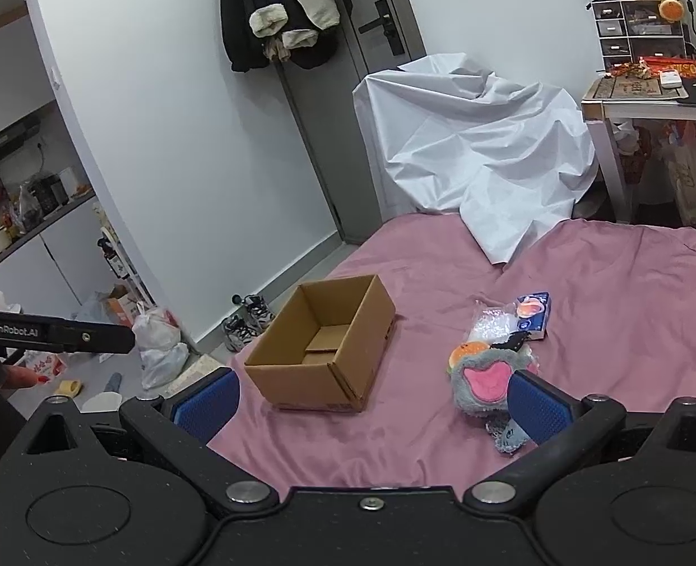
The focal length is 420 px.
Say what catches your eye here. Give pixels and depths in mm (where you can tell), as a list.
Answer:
- box (324, 350)
- paw (478, 383): 425 mm

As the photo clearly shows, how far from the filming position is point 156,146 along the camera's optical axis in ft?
4.768

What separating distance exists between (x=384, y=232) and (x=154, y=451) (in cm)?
94.2

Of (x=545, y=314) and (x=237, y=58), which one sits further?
(x=237, y=58)

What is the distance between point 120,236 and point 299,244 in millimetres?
861

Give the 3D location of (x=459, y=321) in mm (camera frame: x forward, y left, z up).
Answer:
(634, -173, -61)

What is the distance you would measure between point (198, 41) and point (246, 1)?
1.044 feet

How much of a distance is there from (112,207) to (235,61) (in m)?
0.764

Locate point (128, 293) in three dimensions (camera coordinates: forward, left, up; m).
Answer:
(1.931, 1.124, -0.057)

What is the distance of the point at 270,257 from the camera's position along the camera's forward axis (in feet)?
6.311

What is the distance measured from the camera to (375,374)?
605 mm

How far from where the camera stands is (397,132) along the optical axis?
1.025 meters

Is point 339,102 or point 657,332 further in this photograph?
point 339,102

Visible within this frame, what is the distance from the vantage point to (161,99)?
4.665 feet

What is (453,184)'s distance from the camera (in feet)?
3.196

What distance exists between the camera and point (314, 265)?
6.823 feet

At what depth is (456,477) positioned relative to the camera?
1.317 ft

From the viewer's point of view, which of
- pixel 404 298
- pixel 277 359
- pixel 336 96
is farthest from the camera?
pixel 336 96
